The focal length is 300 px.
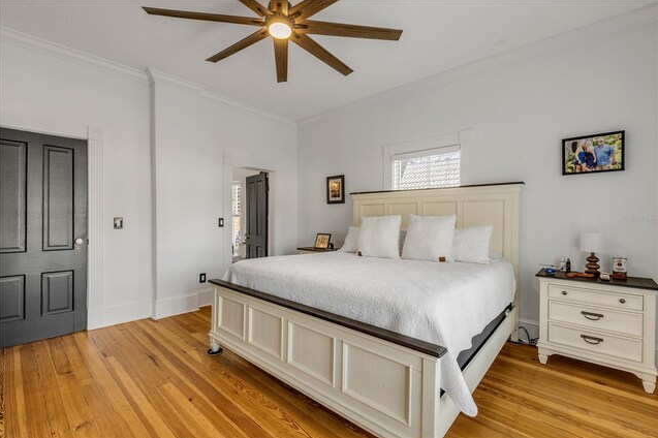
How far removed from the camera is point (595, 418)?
5.93 ft

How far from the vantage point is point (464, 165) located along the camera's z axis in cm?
342

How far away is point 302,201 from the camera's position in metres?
5.40

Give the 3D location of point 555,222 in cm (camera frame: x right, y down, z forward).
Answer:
(214, 3, 285)

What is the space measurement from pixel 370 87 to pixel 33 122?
3.62 meters

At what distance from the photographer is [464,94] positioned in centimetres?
343

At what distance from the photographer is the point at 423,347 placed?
1347 millimetres

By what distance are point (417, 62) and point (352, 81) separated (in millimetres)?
824

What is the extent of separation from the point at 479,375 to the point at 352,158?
3.31 m

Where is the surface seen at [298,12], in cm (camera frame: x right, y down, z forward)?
(-20, -134, 196)

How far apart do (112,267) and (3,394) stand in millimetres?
1505

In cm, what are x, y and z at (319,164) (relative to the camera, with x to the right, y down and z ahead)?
(-16, -92, 508)

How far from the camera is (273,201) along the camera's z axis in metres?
5.14

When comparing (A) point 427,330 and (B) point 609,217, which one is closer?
(A) point 427,330

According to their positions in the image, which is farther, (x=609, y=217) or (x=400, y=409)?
(x=609, y=217)

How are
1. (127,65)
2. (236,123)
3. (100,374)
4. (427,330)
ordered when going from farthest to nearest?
1. (236,123)
2. (127,65)
3. (100,374)
4. (427,330)

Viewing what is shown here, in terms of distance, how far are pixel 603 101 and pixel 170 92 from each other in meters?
4.52

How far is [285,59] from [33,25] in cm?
233

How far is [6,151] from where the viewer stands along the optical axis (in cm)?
277

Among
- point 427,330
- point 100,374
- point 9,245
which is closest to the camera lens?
point 427,330

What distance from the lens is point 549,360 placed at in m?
2.59

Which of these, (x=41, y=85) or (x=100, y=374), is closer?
(x=100, y=374)

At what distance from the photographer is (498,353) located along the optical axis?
2608mm
